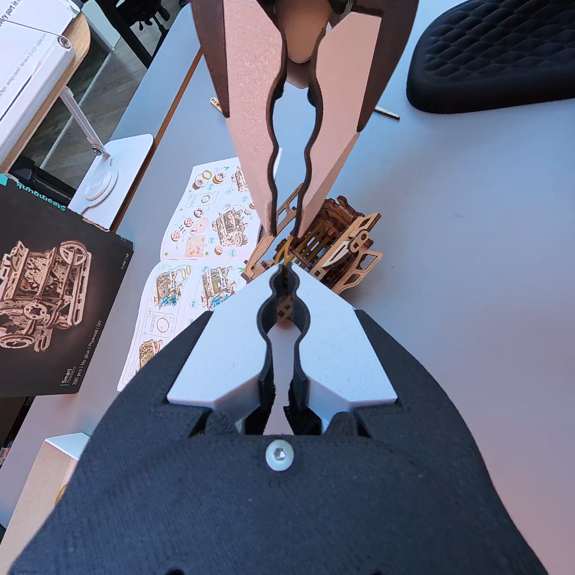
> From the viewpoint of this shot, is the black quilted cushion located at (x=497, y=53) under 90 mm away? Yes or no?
No
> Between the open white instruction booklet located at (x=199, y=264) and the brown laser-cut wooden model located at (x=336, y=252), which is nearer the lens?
The brown laser-cut wooden model
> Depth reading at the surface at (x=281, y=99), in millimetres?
Approximately 324 mm
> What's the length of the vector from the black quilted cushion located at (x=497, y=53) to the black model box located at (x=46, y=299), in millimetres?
Approximately 480 mm
